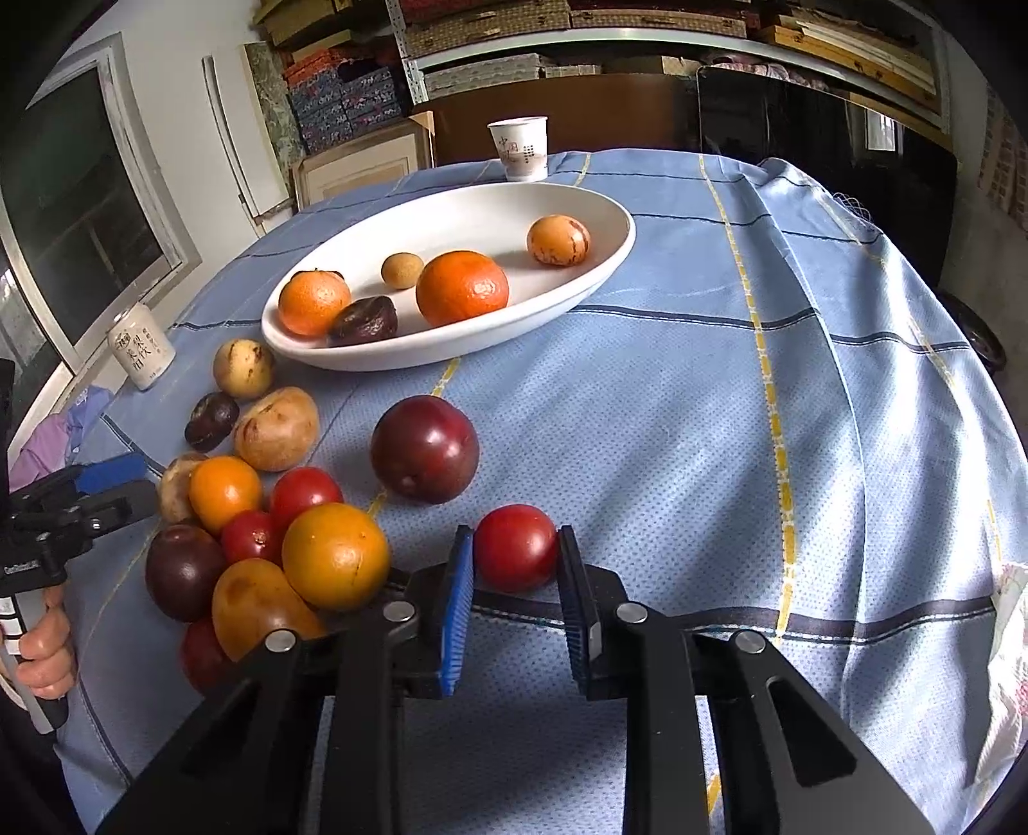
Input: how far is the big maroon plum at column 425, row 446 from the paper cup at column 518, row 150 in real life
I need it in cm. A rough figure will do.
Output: approximately 43 cm
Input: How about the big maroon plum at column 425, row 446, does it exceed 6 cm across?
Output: no
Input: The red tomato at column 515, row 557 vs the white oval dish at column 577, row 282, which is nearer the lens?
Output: the red tomato
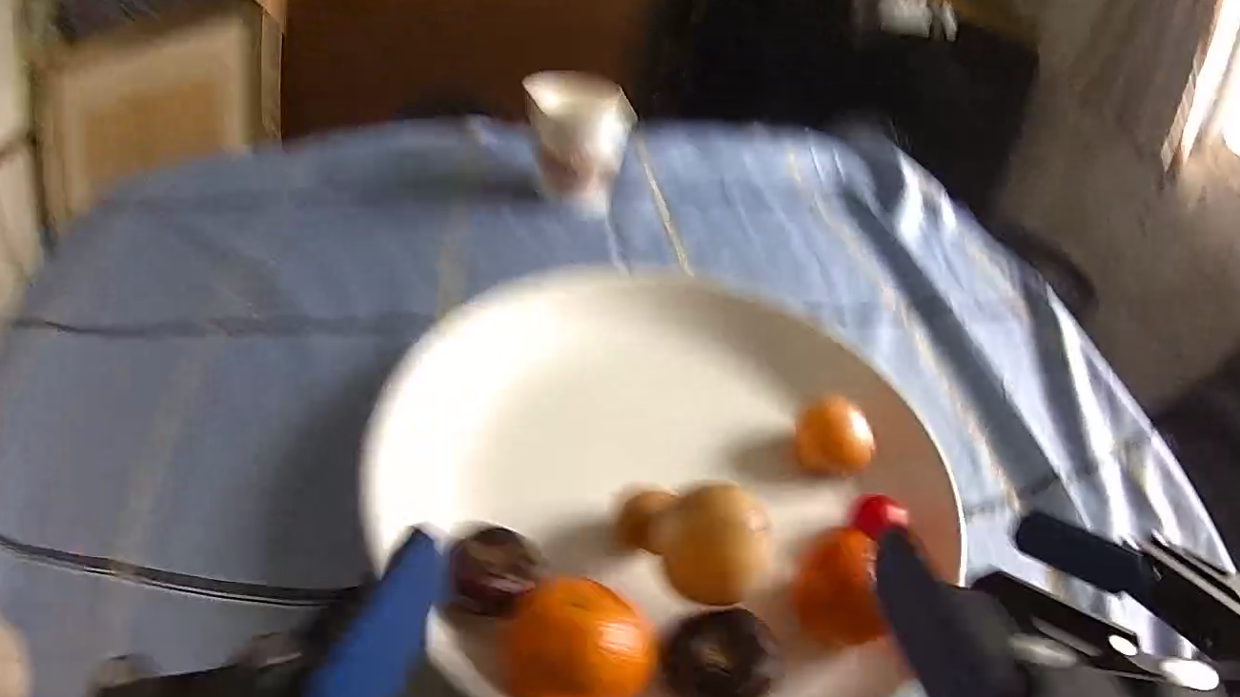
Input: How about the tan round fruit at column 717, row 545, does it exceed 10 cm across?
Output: no
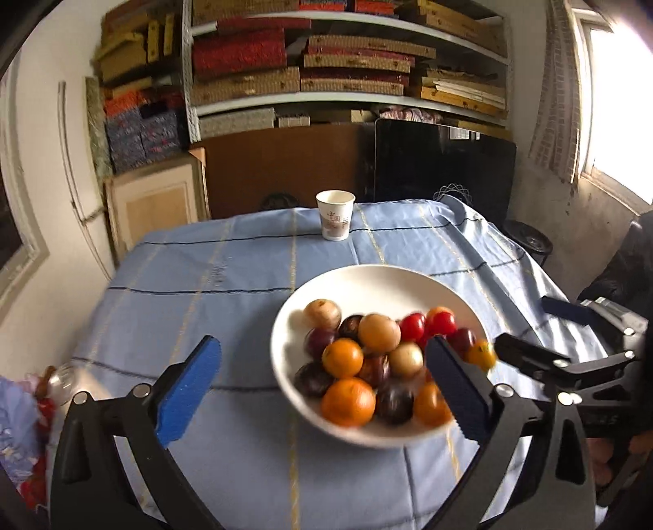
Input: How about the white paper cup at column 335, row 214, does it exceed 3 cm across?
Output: yes
